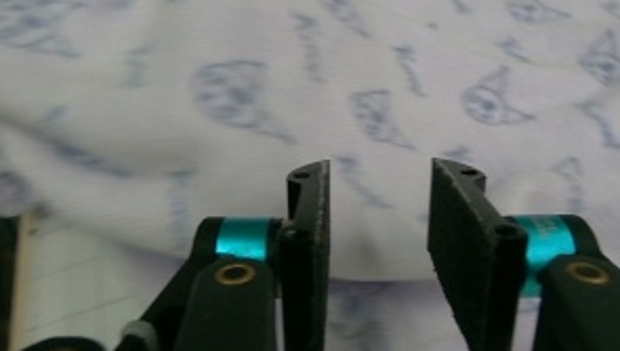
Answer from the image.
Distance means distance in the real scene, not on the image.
d(the spot at (387,261), the spot at (505,244)): 7.5 cm
measured depth of the spot at (555,66): 19.5 cm
more remote of the spot at (505,244) and the spot at (509,127): the spot at (509,127)
the spot at (616,272) distance from the spot at (555,66): 15.6 cm
foreground pick, the spot at (616,272) vs the spot at (387,261): the spot at (616,272)
the spot at (530,1) vs the spot at (461,328) nearer: the spot at (461,328)
distance from the spot at (530,1) to the spot at (509,127): 8.8 cm
